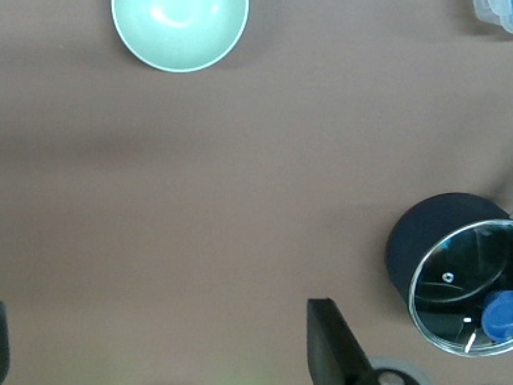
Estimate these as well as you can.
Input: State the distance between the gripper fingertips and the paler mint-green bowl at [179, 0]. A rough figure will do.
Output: 43cm
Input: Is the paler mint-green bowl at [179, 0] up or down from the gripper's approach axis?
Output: up
